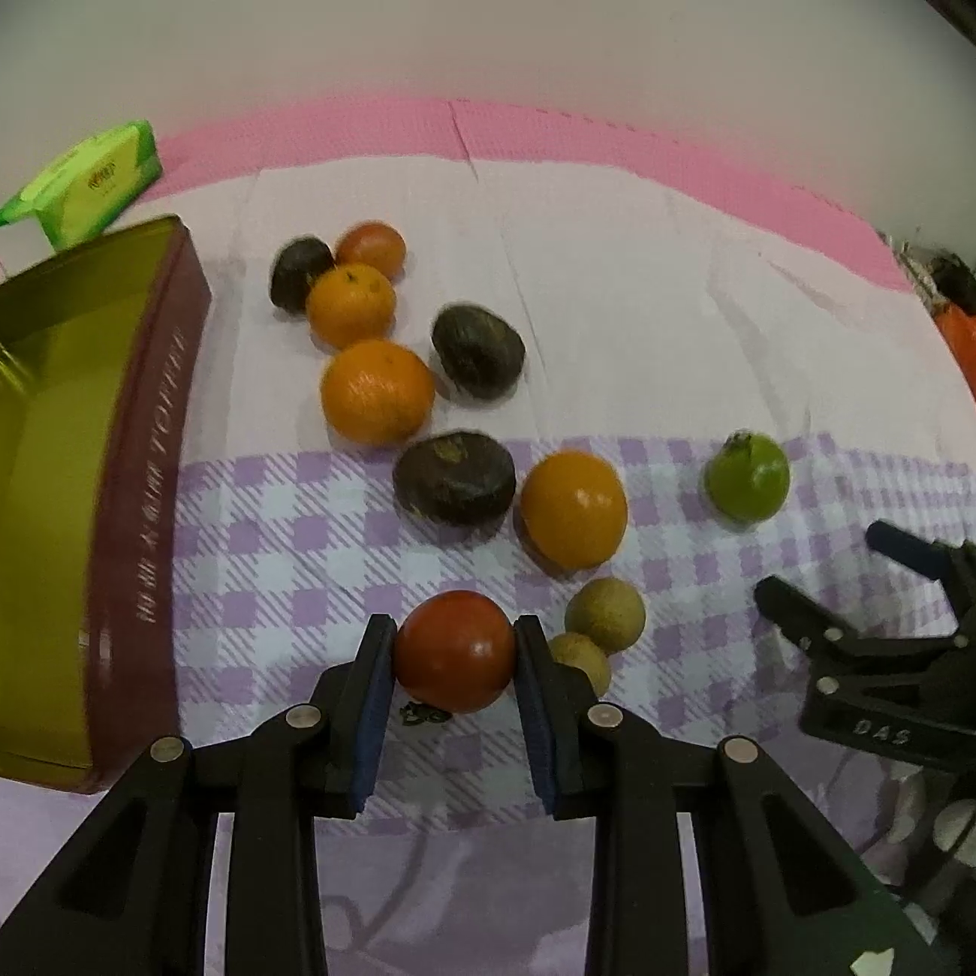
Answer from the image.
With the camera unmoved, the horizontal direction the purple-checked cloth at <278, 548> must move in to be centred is right.
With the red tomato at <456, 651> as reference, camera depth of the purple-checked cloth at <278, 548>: farther.
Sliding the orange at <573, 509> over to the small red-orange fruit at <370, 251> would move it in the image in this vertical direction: up.
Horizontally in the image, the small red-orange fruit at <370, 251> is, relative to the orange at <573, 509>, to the left.
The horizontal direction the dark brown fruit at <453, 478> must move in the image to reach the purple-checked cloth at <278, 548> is left.
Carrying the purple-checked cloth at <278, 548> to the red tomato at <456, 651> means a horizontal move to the right in the frame.
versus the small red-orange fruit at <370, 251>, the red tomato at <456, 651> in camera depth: closer
